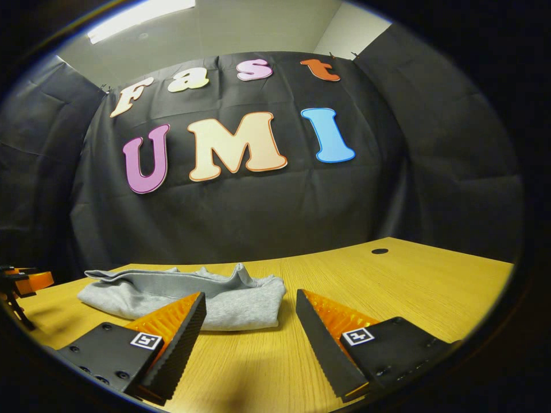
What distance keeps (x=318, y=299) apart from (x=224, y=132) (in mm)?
752

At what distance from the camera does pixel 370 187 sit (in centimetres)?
73.1

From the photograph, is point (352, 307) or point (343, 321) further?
point (352, 307)

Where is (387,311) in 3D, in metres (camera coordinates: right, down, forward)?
(0.187, 0.182, 0.206)

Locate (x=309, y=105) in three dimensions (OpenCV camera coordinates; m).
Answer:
(0.175, -0.533, 0.740)

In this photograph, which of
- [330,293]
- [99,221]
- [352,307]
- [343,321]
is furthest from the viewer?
[99,221]

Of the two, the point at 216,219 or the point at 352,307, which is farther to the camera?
the point at 216,219

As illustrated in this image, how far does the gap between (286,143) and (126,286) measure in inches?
30.10

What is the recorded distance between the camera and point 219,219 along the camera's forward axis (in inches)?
26.93

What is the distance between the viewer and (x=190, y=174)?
0.677 m

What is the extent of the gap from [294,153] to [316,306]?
68.9 cm

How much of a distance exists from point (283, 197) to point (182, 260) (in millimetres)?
517

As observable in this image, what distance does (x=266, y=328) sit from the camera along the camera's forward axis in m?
0.221

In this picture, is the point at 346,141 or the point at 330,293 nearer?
the point at 330,293

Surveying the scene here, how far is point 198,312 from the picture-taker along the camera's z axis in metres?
0.104

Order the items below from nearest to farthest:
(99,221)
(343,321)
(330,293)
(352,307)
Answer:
(343,321), (352,307), (330,293), (99,221)

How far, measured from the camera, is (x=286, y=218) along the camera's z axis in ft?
2.302

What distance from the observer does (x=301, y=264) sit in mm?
553

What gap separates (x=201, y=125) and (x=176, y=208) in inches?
16.62

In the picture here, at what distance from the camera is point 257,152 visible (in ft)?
2.302

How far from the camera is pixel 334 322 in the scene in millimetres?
86

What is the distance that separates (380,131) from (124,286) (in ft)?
3.866

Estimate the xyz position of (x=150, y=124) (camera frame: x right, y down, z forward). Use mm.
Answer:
(-595, -475, 671)
